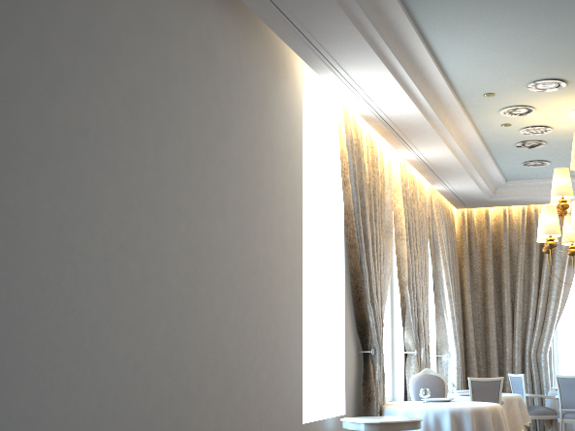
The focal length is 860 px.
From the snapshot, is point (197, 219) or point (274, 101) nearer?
point (197, 219)

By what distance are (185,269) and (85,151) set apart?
134 cm

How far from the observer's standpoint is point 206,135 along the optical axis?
639 cm

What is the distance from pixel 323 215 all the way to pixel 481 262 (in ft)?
21.8

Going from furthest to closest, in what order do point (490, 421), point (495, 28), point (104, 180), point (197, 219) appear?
point (490, 421) → point (495, 28) → point (197, 219) → point (104, 180)

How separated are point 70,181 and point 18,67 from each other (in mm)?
677

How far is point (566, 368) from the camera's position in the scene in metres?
20.9

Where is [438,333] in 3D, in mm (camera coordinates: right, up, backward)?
(2508, -1962, -14083)

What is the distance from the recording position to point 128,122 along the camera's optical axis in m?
5.38

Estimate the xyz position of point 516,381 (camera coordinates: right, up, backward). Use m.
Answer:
(3.61, -2.62, -13.30)

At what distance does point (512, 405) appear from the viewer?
1173cm

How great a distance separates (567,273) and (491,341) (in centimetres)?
181

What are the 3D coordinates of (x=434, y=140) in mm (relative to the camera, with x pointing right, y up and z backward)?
(1849, 936, -10692)

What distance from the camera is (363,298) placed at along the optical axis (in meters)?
9.63

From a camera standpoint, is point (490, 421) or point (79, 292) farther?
point (490, 421)

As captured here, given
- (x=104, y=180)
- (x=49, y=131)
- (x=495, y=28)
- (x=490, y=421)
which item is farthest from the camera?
(x=490, y=421)

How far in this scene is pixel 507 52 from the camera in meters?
8.31

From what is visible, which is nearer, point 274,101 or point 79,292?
point 79,292

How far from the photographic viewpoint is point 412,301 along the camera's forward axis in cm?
1188

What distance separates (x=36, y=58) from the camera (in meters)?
4.56

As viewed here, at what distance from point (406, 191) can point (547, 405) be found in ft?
14.7

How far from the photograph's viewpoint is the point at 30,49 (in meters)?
4.52

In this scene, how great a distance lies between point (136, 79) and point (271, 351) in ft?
9.38
